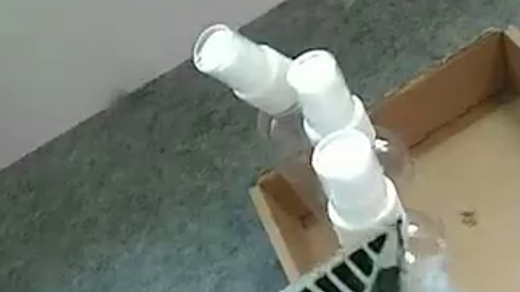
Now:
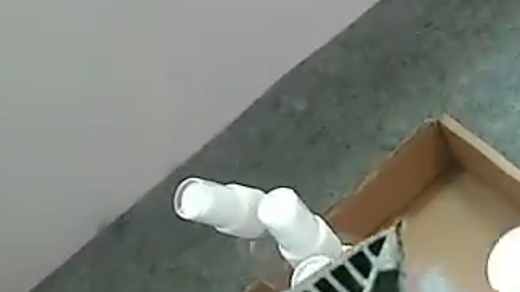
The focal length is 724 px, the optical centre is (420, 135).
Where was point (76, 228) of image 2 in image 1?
[90, 91]
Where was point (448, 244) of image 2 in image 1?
[488, 172]
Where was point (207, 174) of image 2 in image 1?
hidden
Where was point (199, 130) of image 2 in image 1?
[236, 11]
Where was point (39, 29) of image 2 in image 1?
out of view
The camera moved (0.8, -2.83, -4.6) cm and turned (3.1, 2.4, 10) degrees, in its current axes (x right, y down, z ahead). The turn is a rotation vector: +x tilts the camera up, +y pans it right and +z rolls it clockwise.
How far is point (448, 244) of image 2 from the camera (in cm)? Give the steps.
Match in image 1: (488, 172)
Lens distortion: small
Without the rotation = (488, 172) rotated by (-3.1, -2.4, -10) degrees = (467, 201)
Parallax in y = 201 - 244 = -43 px
Pixels from centre = 201 - 135 = 66 px
Depth = (focal length * move down - pixels from centre * move ahead) / parallax = (724 * (-2.83) - 66 * (-4.6)) / (-43) = (-2048.92 - (-303.6)) / (-43) = -1745.32 / (-43) = 40.6 cm
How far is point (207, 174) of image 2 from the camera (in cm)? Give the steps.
Match in image 1: hidden, so can't triangulate
Estimated depth ~ 51.2 cm
